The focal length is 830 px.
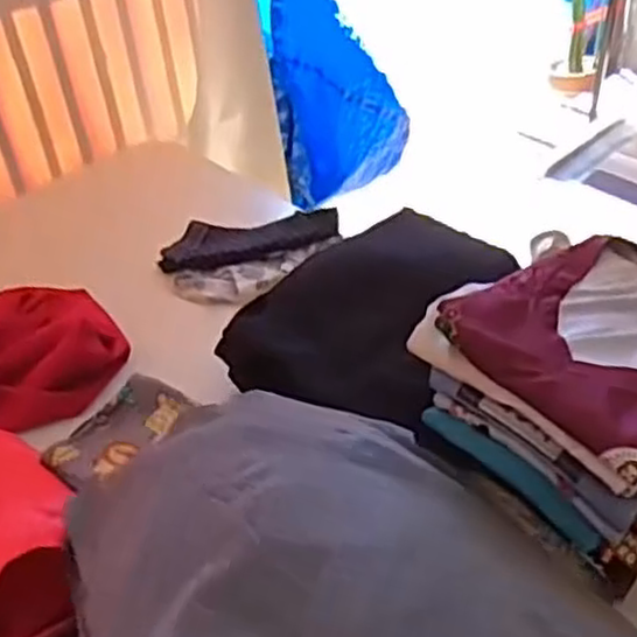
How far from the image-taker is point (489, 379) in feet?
2.145

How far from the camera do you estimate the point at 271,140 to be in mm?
1555

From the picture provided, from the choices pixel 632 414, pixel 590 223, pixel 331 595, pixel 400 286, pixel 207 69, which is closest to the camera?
pixel 331 595

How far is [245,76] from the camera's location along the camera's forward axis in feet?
4.843

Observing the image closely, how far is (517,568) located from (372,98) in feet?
3.877

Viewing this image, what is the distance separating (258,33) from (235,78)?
0.267 feet

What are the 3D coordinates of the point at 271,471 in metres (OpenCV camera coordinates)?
(-0.034, 0.114, 0.605)

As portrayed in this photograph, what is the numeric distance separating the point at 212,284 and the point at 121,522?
500 millimetres

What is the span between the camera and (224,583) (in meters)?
0.520

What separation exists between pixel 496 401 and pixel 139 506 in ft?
0.936

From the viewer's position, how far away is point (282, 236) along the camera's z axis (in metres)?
1.088

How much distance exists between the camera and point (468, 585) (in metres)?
0.522

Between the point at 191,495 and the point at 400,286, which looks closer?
the point at 191,495

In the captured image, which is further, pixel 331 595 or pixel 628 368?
pixel 628 368

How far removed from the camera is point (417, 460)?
64.5 cm

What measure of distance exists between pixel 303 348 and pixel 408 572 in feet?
1.203

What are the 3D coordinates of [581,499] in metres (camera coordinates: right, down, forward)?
(0.203, 0.140, 0.615)

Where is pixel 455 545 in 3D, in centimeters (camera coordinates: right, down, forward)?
(9.4, 15.6, 54.8)

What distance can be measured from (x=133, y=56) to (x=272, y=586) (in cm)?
101.3

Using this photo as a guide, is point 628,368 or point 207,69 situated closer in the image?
point 628,368

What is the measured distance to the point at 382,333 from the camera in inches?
33.22

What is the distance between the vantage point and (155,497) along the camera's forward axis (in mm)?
605

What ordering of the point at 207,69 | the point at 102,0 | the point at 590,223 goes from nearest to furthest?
the point at 102,0 < the point at 207,69 < the point at 590,223
